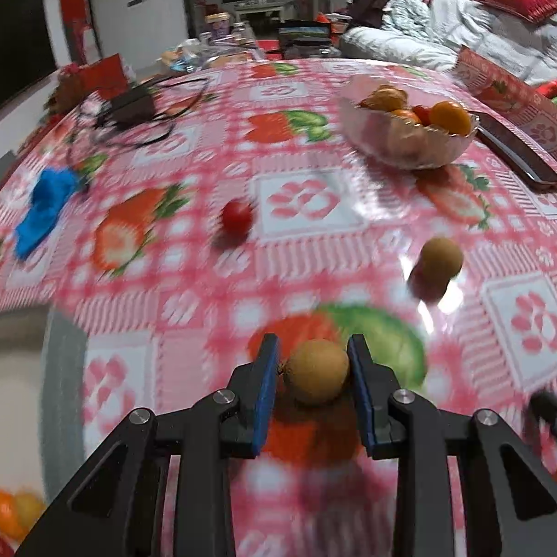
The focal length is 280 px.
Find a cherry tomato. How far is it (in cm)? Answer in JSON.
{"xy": [236, 217], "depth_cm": 15.5}
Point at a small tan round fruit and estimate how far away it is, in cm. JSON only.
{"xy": [315, 373], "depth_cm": 9.9}
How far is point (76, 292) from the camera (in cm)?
14.2
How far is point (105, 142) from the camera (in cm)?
27.1
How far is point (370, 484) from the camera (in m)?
0.09
